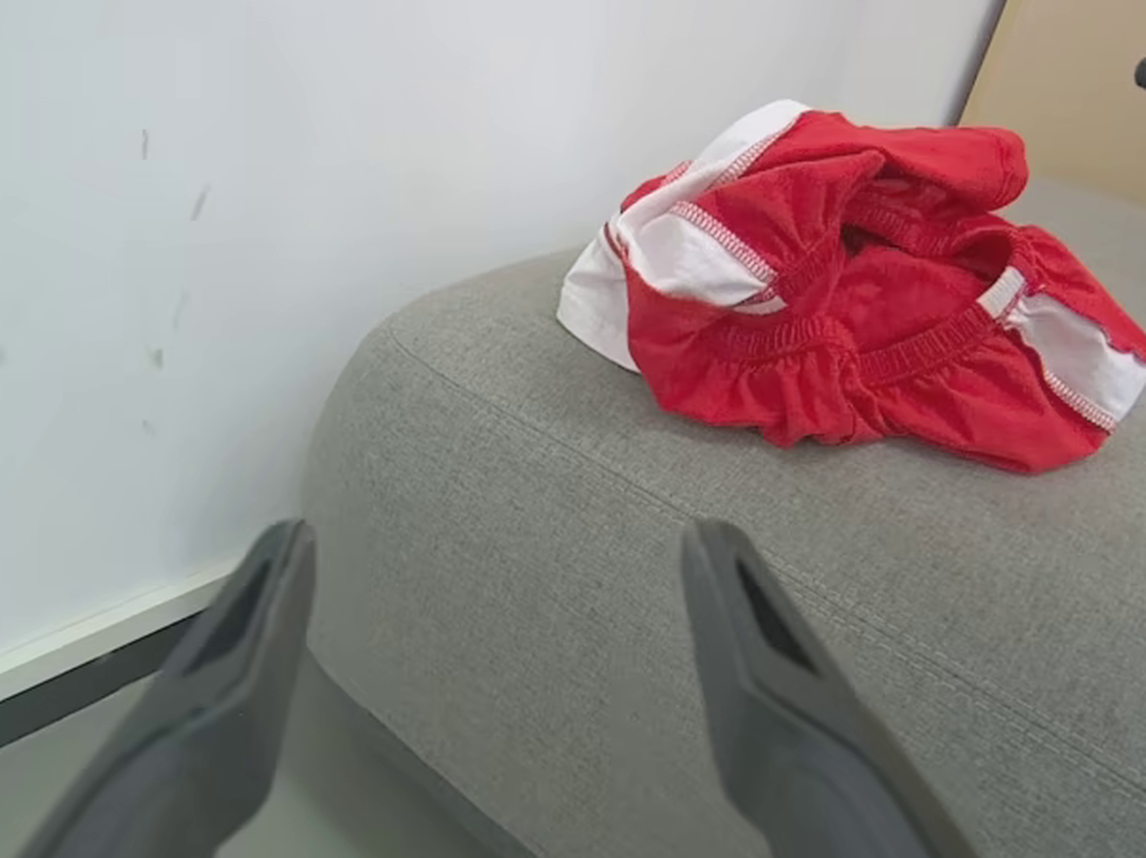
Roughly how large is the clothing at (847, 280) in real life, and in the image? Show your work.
True span ≈ 25.3 cm
Edges: (589, 247), (1129, 318)
Span in pixels = sqrt((1129 - 589)^2 + (318 - 247)^2) = 545 px
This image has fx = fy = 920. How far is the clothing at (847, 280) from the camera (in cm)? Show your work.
Distance = focal length * true span / span in pixels = 920 * 25.3 / 545 = 42.7 cm
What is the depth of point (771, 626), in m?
0.110
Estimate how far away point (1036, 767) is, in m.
0.337
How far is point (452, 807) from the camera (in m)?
0.526
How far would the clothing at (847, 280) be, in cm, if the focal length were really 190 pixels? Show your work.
Distance = focal length * true span / span in pixels = 190 * 25.3 / 545 = 8.8 cm
